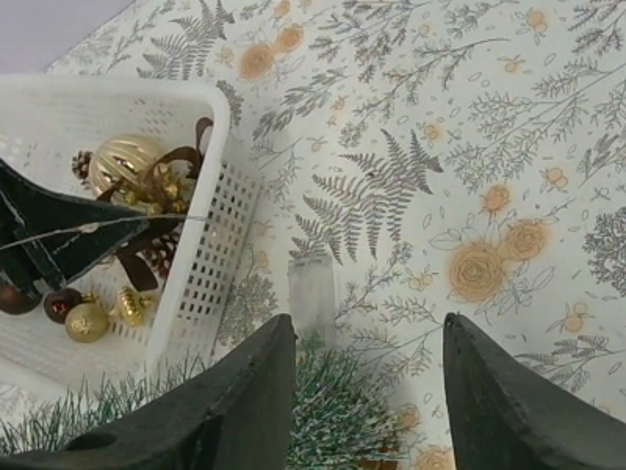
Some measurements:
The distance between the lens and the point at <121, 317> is fifty-seven centimetres.
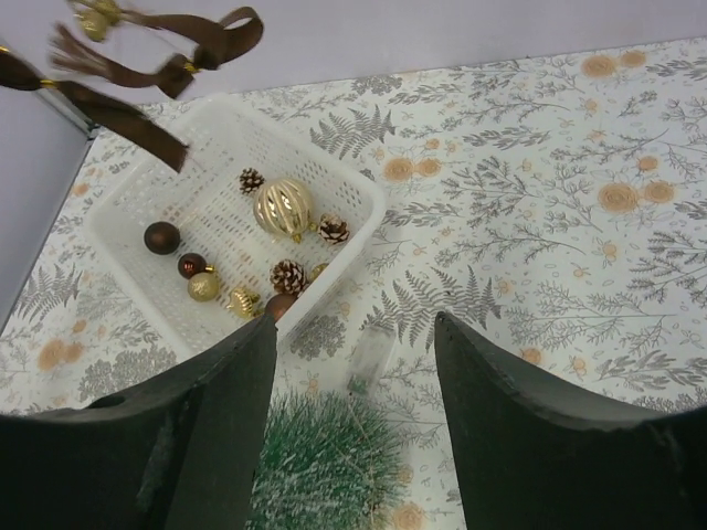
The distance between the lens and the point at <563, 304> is forty-five centimetres.
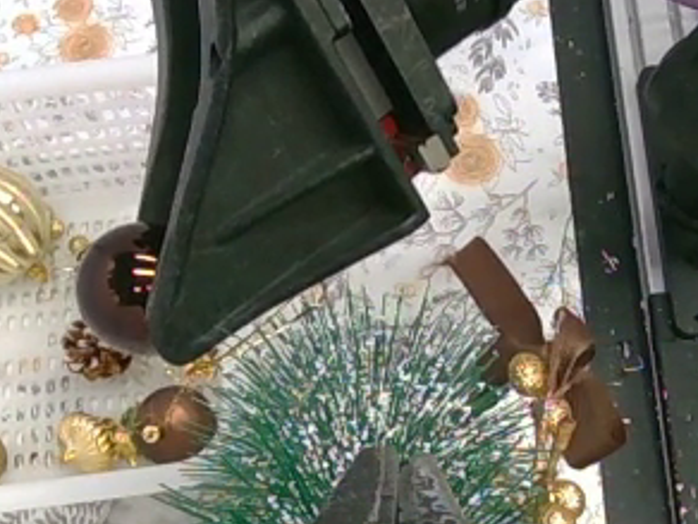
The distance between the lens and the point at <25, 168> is sixty-four centimetres.
